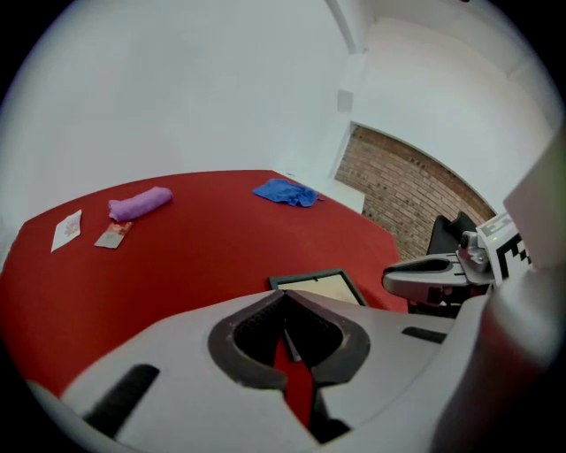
viewer distance to pixel (222, 237)	0.244 metres
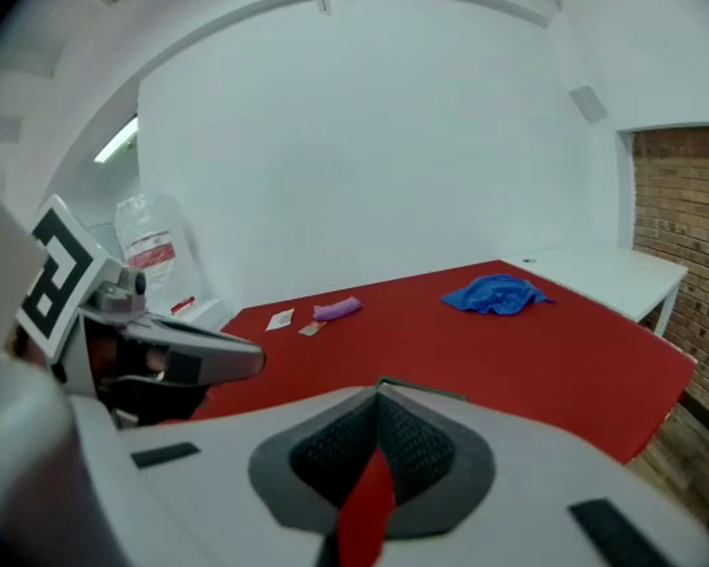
viewer distance to pixel (433, 209)	0.743 metres
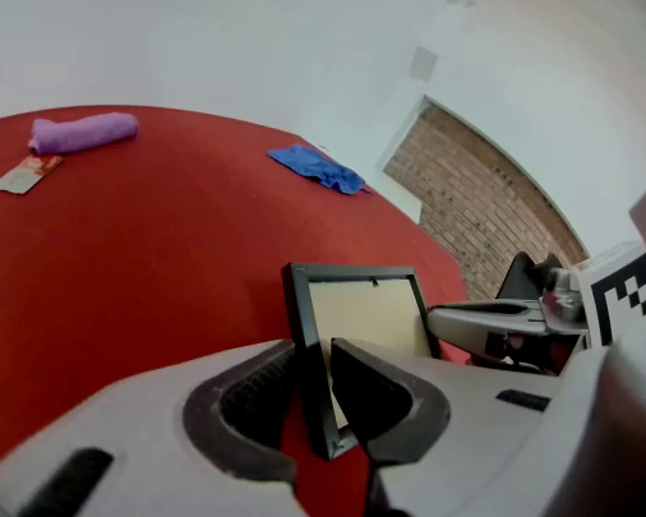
viewer distance to pixel (337, 201)	0.376 metres
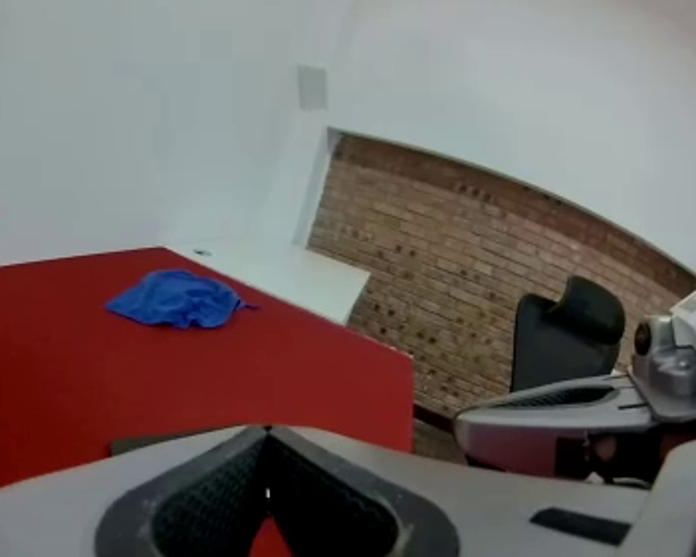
viewer distance to pixel (348, 121)	1.501 metres
